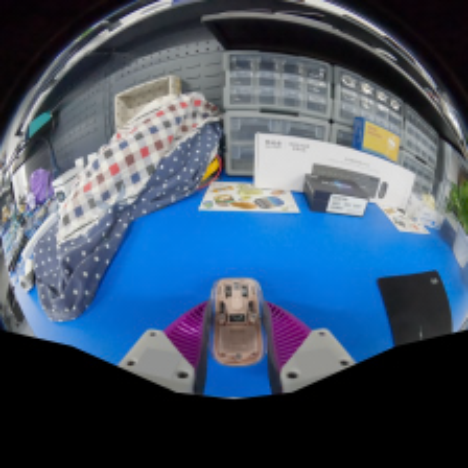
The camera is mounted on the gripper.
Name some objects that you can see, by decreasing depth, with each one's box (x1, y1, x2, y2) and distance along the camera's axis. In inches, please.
beige woven basket: [115, 75, 182, 132]; 18.8 in
illustrated paper card: [198, 182, 301, 213]; 16.9 in
clear plastic drawer cabinet: [224, 111, 330, 176]; 16.7 in
white product box: [255, 134, 416, 209]; 15.9 in
small black box: [303, 173, 368, 215]; 13.5 in
checkered cloth: [56, 92, 219, 244]; 11.5 in

